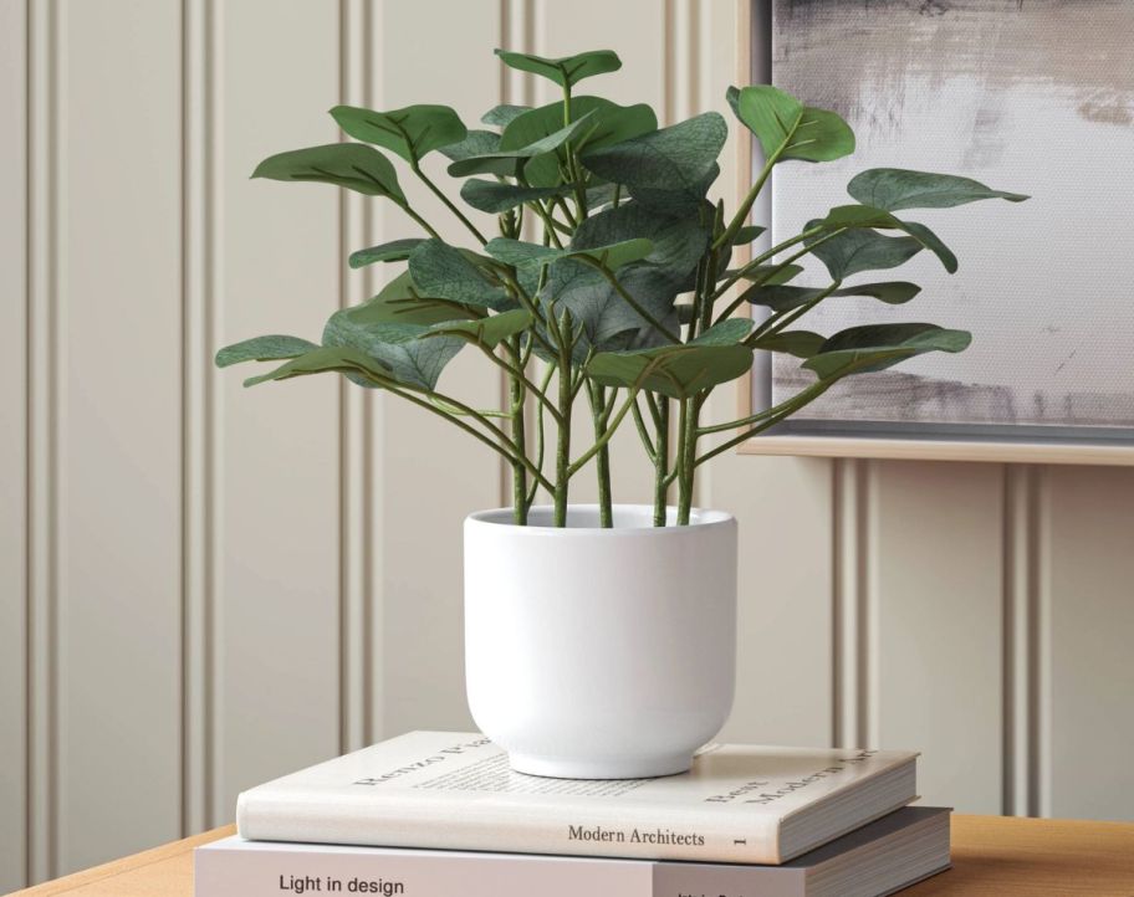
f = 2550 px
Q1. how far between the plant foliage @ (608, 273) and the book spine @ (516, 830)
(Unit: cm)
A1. 24.9 centimetres

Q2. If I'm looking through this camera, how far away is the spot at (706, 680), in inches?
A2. 46.2 inches

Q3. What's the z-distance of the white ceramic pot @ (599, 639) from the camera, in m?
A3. 1.153 metres

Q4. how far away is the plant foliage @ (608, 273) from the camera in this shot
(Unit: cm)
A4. 111.8 centimetres

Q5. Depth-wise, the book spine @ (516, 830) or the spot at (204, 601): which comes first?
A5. the book spine @ (516, 830)

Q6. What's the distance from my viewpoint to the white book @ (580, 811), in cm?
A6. 112.5 centimetres

